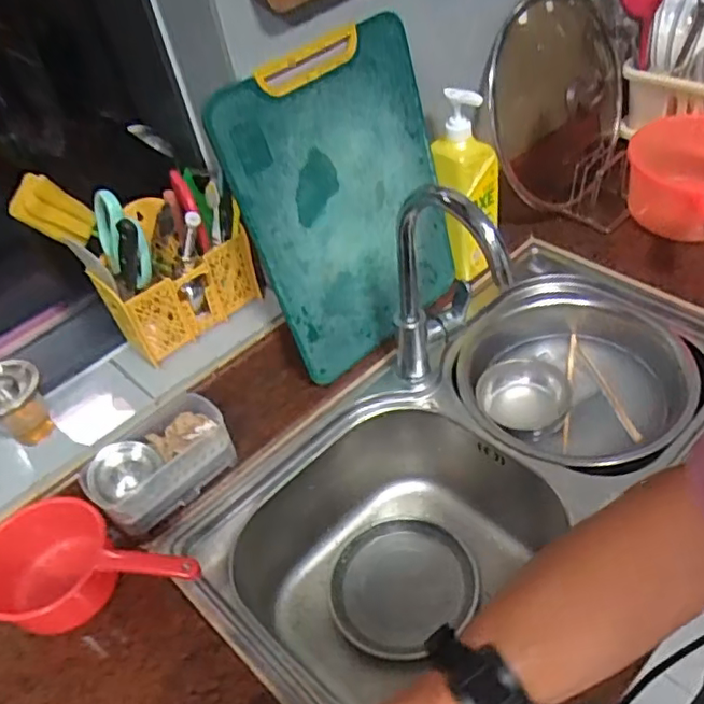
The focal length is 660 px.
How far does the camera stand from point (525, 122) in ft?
3.70

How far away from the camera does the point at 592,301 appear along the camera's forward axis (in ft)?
3.28

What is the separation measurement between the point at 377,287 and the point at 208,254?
0.754ft

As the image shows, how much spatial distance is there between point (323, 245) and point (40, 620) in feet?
1.73

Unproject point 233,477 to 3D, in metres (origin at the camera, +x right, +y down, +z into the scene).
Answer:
(-0.150, 0.160, 0.837)

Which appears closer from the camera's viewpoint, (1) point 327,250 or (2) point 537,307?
(1) point 327,250

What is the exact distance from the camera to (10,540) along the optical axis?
0.75m

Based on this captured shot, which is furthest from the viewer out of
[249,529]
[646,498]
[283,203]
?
[249,529]

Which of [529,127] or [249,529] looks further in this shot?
[529,127]

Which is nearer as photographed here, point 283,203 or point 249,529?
point 283,203

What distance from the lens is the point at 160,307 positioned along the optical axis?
82.7cm

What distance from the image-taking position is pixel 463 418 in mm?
875

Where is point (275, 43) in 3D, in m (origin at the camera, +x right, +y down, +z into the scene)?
(-0.082, -0.334, 0.747)

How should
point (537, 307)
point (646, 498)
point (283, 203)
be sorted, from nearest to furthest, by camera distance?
point (646, 498) < point (283, 203) < point (537, 307)

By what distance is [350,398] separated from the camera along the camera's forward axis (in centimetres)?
91.2

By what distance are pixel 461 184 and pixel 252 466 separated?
0.47 meters

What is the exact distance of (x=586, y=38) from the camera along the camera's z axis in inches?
44.50

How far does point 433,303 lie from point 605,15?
55.4 cm

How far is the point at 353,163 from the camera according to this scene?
0.84 metres

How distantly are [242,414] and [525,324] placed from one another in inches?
17.99

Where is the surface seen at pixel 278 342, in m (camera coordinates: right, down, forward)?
(-0.099, -0.011, 0.908)

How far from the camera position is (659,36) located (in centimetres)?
108.7

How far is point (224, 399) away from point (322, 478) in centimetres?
17.3
